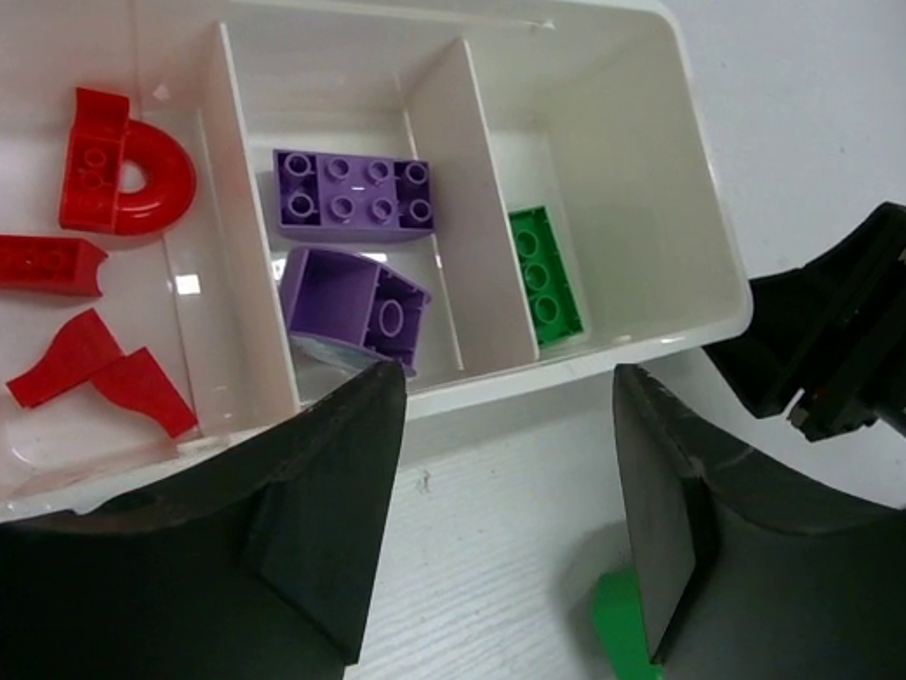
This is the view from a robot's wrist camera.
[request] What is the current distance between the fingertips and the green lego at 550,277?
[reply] 17.4 centimetres
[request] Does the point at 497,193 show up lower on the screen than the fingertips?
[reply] No
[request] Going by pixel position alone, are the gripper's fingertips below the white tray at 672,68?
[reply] Yes
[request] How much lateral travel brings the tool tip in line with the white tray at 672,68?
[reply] Right: 5.9 centimetres
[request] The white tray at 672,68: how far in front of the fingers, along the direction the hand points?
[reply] 17.1 centimetres
